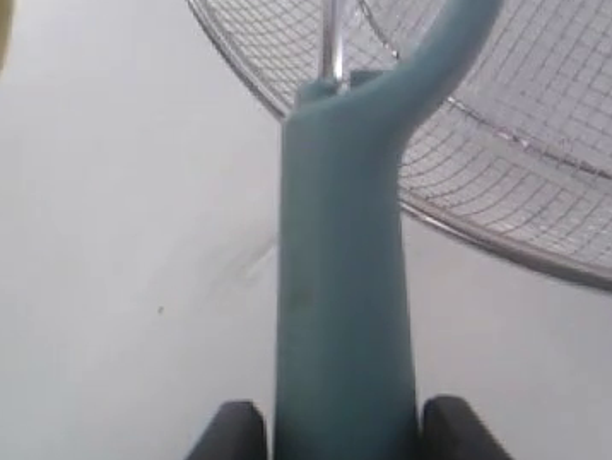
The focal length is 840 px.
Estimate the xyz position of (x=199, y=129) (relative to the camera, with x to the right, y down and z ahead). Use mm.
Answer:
(-45, -42, 356)

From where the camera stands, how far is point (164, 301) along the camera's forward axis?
1.117 feet

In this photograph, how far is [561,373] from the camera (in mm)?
275

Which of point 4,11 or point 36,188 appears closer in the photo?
point 4,11

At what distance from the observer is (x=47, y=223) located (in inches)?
14.73

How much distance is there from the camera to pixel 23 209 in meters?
0.381

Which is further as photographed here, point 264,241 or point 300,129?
point 264,241

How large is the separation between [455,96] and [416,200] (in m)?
0.082

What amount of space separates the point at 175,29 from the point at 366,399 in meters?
0.298

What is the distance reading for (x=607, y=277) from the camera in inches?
8.49

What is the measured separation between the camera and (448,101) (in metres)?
0.312

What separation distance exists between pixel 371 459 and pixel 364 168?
41 millimetres

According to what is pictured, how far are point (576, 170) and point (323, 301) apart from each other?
0.202 metres

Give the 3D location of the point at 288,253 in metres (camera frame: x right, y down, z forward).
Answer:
(-0.002, 0.003, 0.116)

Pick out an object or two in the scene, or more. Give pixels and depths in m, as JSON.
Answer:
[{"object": "basket", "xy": [602, 277], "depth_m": 0.216}, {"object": "handle", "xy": [344, 394], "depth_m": 0.104}]

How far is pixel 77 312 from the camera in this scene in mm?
356

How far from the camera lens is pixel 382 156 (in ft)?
0.395

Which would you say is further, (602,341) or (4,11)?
(602,341)
